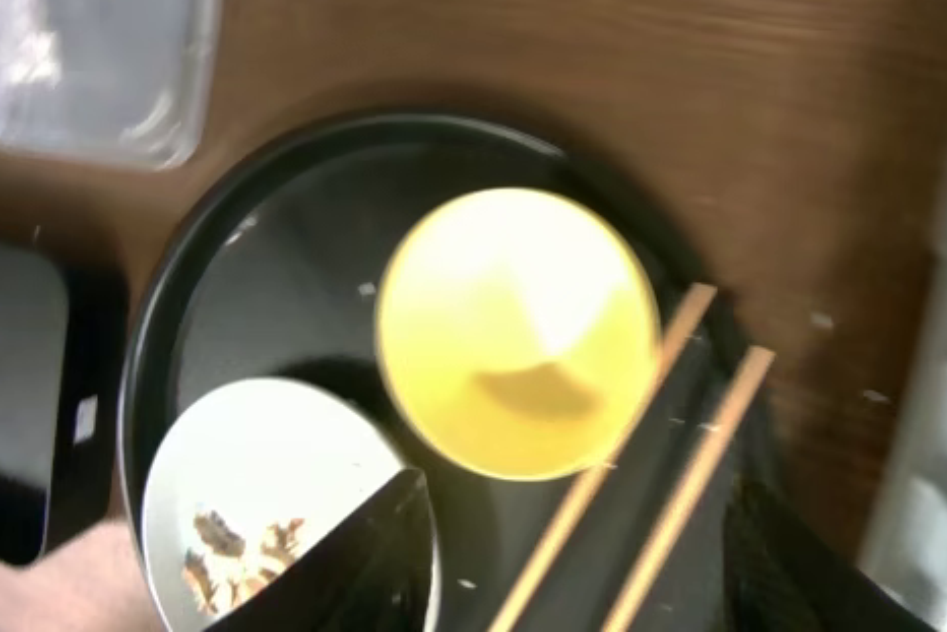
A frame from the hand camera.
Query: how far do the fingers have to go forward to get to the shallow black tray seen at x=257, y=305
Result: About 25.6 centimetres along the axis.
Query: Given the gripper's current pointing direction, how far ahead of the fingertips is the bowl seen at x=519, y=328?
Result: The bowl seen at x=519, y=328: 20.0 centimetres.
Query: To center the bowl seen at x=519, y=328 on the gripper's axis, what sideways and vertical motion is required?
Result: The sideways and vertical offset from the gripper's axis to the bowl seen at x=519, y=328 is 2.3 centimetres to the left and 8.6 centimetres down.
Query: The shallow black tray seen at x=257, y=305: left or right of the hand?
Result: I'd say left.
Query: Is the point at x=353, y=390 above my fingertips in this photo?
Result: Yes.
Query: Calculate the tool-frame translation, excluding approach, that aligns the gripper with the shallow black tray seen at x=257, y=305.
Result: Move the gripper 17.7 centimetres to the left and 10.5 centimetres down.
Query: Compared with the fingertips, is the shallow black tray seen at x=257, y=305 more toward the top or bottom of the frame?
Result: The shallow black tray seen at x=257, y=305 is closer to the top edge than the fingertips.
